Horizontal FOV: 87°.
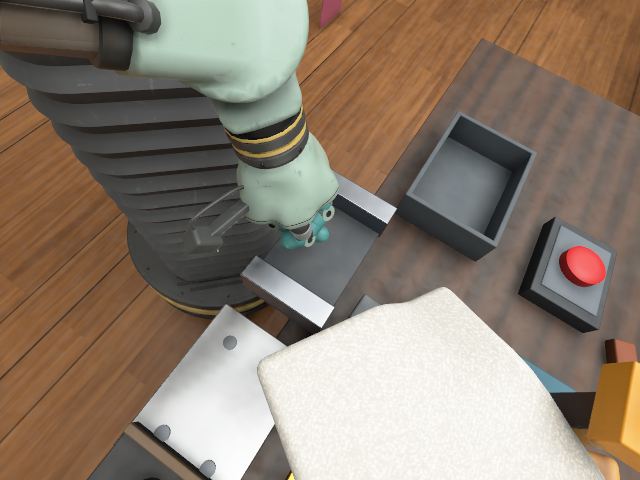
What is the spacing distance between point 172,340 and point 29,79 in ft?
3.100

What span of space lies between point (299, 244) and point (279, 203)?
0.270 ft

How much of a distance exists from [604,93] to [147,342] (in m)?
2.643

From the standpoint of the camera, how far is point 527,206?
1.819ft

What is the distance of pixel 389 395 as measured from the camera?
0.989ft

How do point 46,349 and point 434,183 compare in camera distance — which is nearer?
point 434,183

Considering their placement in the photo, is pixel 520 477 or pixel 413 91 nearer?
pixel 520 477

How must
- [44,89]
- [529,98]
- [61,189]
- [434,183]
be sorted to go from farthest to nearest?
[61,189] → [529,98] → [434,183] → [44,89]

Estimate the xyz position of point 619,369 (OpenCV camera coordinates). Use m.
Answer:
(0.249, 0.108, 0.282)

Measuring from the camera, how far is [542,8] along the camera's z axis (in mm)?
2257

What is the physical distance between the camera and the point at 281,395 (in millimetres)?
298

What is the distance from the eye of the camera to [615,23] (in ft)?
7.498

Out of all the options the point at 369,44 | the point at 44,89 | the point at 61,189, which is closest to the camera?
the point at 44,89

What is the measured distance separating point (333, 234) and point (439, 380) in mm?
199

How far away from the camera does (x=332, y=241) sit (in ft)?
1.377

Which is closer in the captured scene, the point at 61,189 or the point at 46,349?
the point at 46,349

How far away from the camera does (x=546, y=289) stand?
0.463m

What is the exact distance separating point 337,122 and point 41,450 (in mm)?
1599

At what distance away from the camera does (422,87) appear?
1.795 metres

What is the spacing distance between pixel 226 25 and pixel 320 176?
129 mm

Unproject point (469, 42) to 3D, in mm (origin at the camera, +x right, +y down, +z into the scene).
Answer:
(885, -1170, 2008)

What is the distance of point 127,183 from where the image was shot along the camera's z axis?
529mm

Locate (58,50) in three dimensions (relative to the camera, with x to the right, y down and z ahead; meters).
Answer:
(-0.111, -0.080, 0.144)
